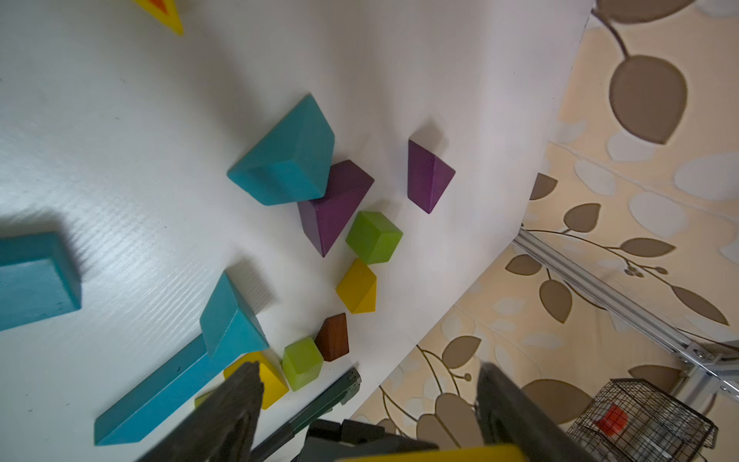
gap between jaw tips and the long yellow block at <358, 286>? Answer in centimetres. 14.7
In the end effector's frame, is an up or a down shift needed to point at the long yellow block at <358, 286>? down
